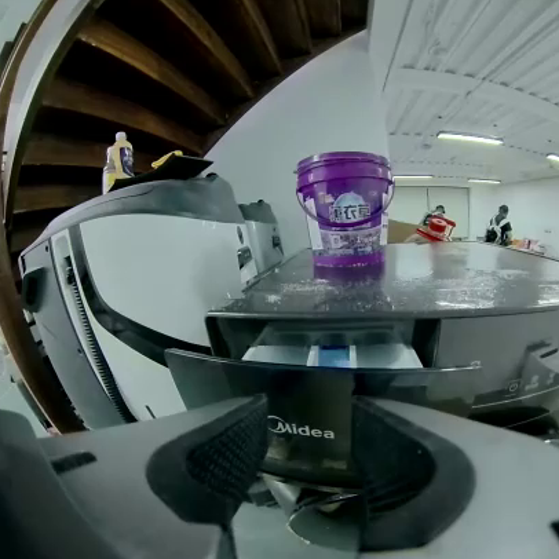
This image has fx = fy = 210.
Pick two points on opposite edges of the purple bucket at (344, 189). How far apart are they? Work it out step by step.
Physical size ≈ 13.2 cm
Edge pixels: (304, 209), (386, 209)
Size in the image = 386 − 304 = 82 px
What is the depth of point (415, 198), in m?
4.964
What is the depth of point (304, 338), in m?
0.178
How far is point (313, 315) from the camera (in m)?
0.163
